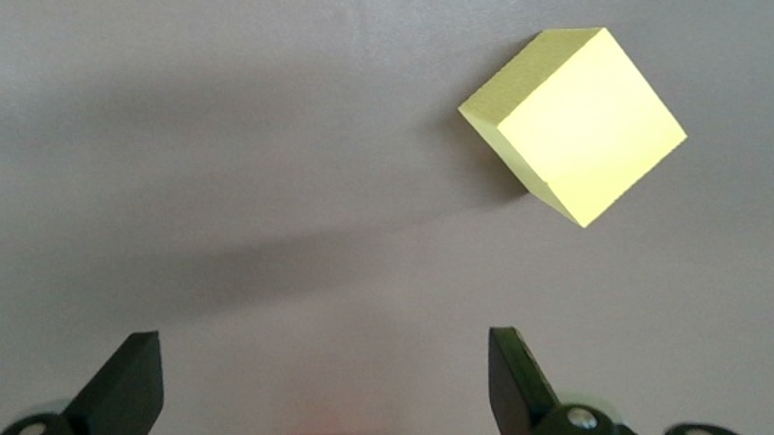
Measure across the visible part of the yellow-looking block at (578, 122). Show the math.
Real span: about 8.1 cm
Edge pixels: (517, 53), (633, 184)
Span in pixels = sqrt((633 - 517)^2 + (184 - 53)^2) = 175 px
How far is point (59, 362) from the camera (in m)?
0.283
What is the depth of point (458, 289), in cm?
30.0
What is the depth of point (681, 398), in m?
0.328
